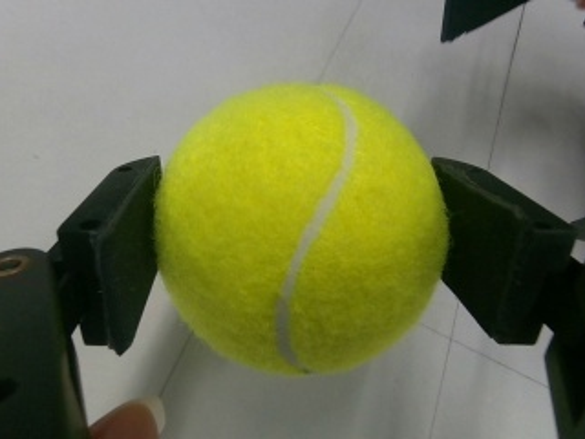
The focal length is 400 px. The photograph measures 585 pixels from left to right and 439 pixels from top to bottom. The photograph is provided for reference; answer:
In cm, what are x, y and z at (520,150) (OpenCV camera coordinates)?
(11.8, -3.6, 21.2)

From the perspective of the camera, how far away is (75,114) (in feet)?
0.51

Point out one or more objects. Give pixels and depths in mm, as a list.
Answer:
- ball (298, 225): 78 mm

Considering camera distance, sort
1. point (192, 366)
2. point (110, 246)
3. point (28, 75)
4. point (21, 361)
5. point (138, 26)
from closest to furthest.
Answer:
point (21, 361) → point (110, 246) → point (192, 366) → point (28, 75) → point (138, 26)

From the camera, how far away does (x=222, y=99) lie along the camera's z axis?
0.18 m

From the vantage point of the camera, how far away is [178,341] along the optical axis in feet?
0.44

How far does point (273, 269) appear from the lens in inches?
3.12

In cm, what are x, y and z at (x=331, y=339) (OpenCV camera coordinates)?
(0.8, 2.5, 8.5)

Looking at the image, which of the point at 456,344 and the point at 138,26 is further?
the point at 138,26

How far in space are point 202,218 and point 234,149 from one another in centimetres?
1.6

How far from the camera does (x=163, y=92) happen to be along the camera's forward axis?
170 millimetres

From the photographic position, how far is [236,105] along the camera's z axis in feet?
0.30

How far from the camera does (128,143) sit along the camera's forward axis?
0.16 m

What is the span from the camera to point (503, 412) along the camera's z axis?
0.15 metres

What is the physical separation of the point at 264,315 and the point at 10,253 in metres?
0.05

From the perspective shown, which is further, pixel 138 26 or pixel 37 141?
pixel 138 26

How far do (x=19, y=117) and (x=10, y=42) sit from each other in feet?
0.13

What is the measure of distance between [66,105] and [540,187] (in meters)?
0.22
